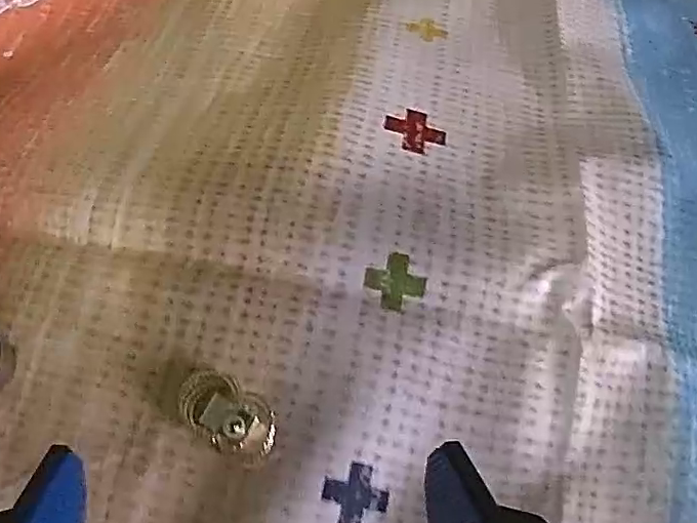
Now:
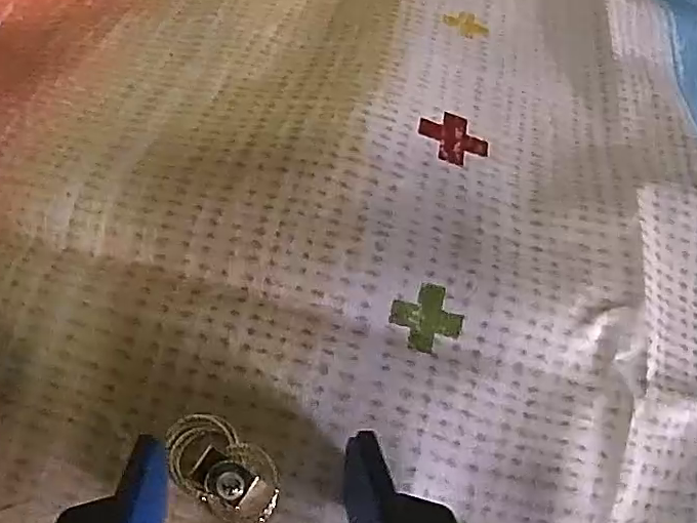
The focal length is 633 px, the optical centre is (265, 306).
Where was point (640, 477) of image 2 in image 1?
[593, 409]
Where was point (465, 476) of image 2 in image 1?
[436, 412]
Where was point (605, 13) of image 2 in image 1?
[554, 7]
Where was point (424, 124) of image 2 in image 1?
[389, 120]
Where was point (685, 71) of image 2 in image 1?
[632, 53]
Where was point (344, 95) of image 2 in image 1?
[319, 100]
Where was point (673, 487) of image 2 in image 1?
[625, 418]
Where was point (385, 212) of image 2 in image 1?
[356, 196]
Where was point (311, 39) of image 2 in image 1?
[288, 52]
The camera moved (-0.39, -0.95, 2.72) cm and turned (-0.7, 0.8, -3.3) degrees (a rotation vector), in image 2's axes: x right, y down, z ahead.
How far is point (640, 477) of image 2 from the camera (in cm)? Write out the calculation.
In image 1: (593, 409)
Lens distortion: too large to triangulate
Depth ≈ 12.4 cm
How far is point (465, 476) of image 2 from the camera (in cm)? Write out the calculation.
In image 1: (436, 412)
Lens distortion: too large to triangulate
Depth ≈ 12.6 cm
